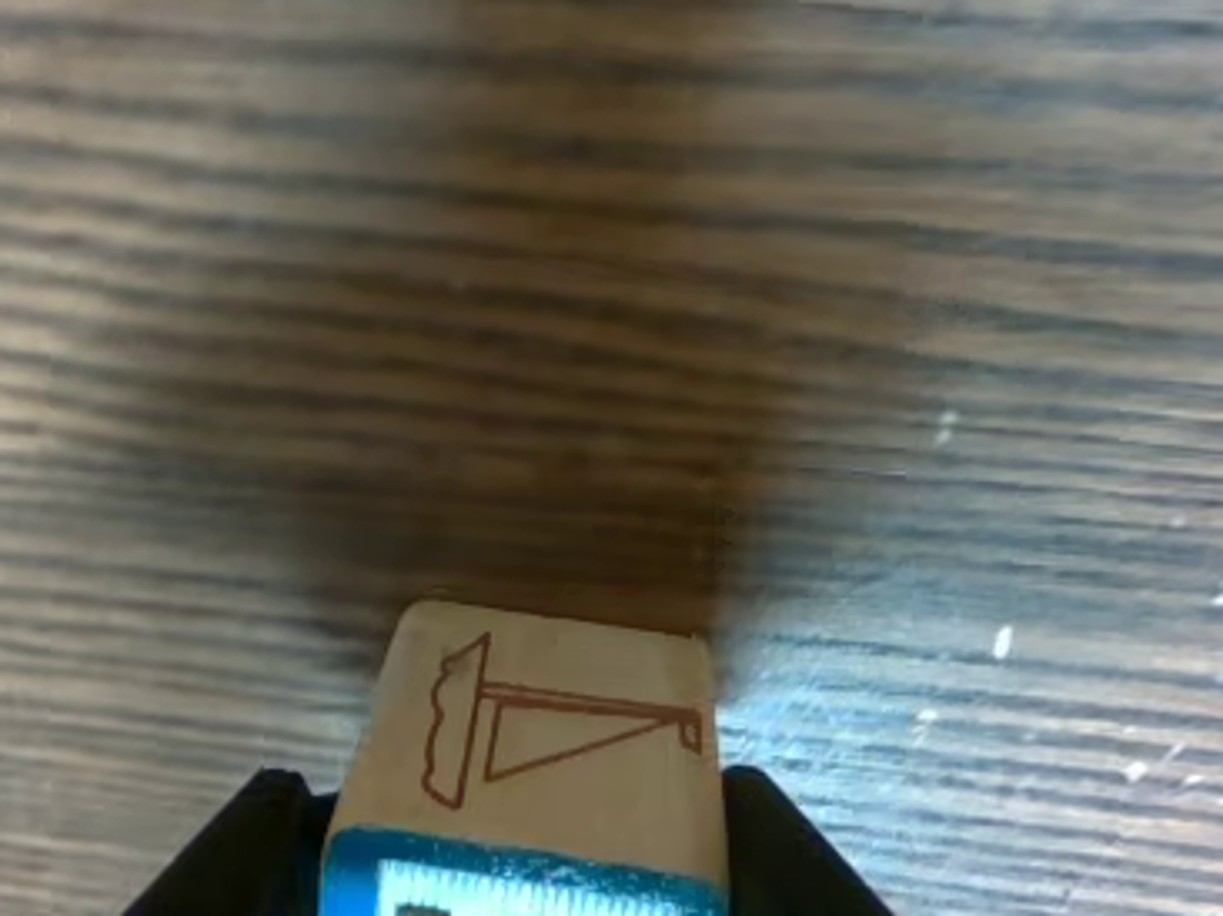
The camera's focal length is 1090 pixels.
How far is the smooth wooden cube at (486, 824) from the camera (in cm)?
8.1
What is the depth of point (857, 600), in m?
0.099
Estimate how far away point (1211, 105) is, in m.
0.079
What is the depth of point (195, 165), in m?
0.091
